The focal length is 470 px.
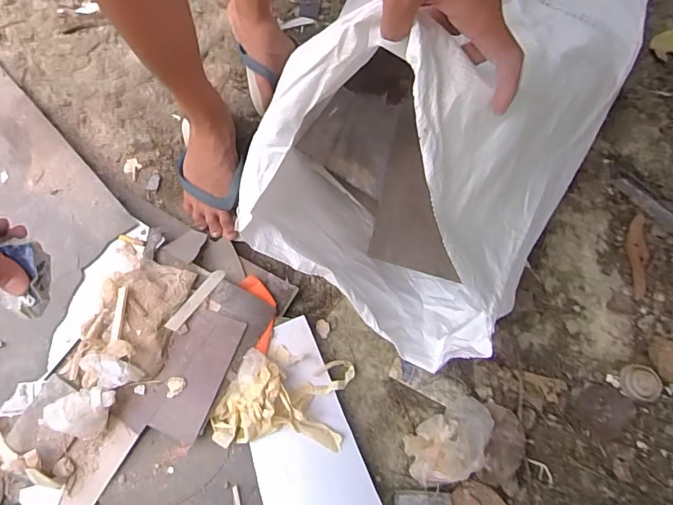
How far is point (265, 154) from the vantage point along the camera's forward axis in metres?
0.444

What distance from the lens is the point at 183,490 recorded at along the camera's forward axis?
22.44 inches

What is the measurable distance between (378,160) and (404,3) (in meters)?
0.373

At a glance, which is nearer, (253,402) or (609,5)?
(253,402)

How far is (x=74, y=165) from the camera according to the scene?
71.1 centimetres

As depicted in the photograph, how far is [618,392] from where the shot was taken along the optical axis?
25.71 inches

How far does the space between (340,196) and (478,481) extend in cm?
40.9

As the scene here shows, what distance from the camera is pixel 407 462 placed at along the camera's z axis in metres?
0.605

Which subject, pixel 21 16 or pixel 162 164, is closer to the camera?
pixel 162 164

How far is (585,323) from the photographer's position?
2.253 feet

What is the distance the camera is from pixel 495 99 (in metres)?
0.368

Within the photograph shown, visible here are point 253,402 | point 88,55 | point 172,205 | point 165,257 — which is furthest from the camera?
point 88,55

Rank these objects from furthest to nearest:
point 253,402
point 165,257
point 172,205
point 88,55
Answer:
1. point 88,55
2. point 172,205
3. point 165,257
4. point 253,402

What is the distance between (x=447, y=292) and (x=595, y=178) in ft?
1.059

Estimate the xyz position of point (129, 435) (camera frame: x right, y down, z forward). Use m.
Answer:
(-0.262, 0.233, 0.579)

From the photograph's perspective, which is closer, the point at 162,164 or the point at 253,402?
the point at 253,402

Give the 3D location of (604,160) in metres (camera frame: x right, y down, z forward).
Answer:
(0.420, -0.145, 0.785)

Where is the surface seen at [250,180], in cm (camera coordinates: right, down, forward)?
(-8.7, -7.2, 46.5)

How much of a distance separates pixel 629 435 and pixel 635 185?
369 millimetres

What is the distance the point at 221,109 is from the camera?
0.683 meters

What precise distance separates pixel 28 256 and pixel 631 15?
856mm

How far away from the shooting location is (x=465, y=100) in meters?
0.363

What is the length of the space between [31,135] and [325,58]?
609 millimetres
